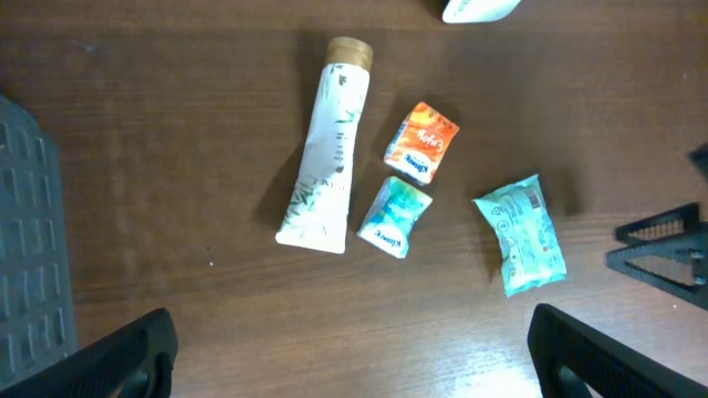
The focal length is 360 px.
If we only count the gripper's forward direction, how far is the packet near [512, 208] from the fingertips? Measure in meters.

Around 0.283 m.

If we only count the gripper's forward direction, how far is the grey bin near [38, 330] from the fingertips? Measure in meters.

Around 0.122 m.

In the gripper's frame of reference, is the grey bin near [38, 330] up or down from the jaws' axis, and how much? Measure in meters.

0.129 m down.

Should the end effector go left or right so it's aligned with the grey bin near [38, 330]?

Left.

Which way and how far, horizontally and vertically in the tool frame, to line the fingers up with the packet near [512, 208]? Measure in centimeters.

17.5 cm to the right; 11.1 cm down.

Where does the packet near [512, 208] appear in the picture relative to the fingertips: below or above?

Above.

